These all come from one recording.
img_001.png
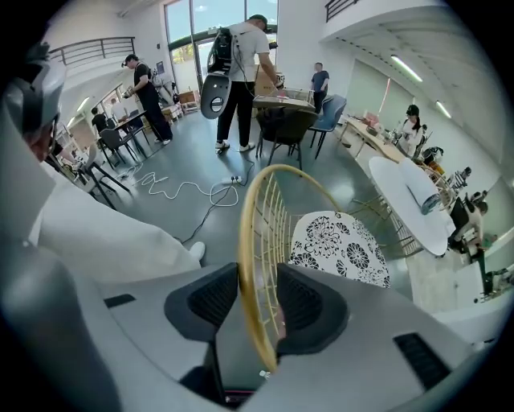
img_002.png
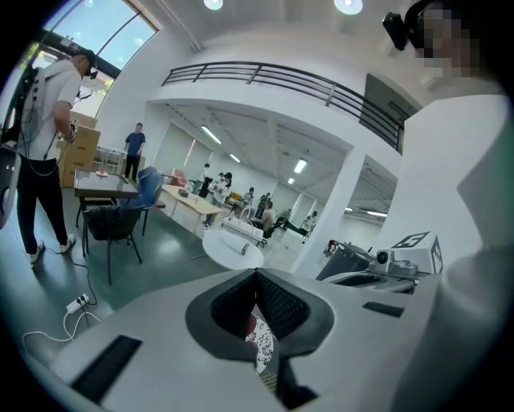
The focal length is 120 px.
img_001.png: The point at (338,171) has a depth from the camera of 1.40 m.
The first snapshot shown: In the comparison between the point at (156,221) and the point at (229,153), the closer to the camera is the point at (156,221).
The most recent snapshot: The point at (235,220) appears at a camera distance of 2.09 m.
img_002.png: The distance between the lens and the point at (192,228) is 2.64 m.
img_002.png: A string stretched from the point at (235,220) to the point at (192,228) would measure 1.28 m.
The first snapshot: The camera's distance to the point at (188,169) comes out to 1.38 m.
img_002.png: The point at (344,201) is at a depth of 1.50 m.
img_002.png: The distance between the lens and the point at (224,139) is 4.47 m.
